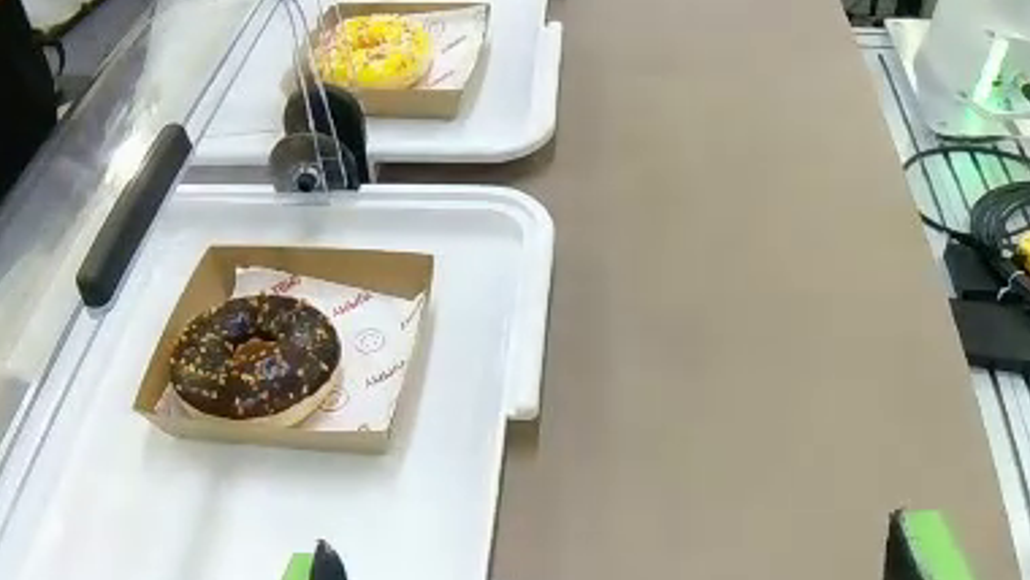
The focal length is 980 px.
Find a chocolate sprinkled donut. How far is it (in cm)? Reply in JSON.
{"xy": [256, 359], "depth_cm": 50.3}
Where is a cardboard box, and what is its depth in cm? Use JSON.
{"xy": [372, 269], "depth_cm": 56.4}
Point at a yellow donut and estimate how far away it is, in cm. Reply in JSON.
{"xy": [383, 52], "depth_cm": 73.0}
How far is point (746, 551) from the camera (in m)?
0.451
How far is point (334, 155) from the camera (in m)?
0.589
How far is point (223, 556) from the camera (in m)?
0.443
